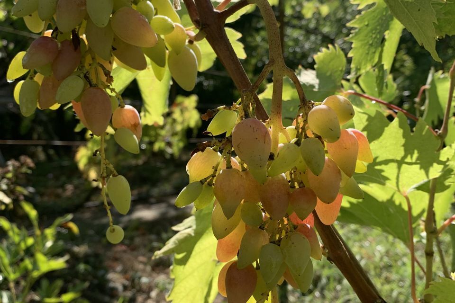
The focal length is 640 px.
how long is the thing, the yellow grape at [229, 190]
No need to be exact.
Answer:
The estimated length of the yellow grape at [229, 190] is 28 millimetres.
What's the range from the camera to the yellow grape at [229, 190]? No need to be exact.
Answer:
The depth of the yellow grape at [229, 190] is 359 millimetres.
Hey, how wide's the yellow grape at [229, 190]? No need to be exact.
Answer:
The breadth of the yellow grape at [229, 190] is about 17 millimetres.
